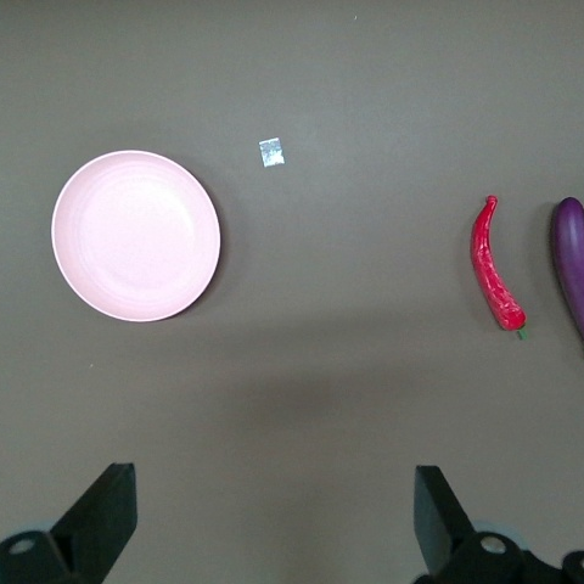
- From this photo, how wide is the pink plate in mm?
= 194
- Camera-to-pink plate range in mm?
= 559
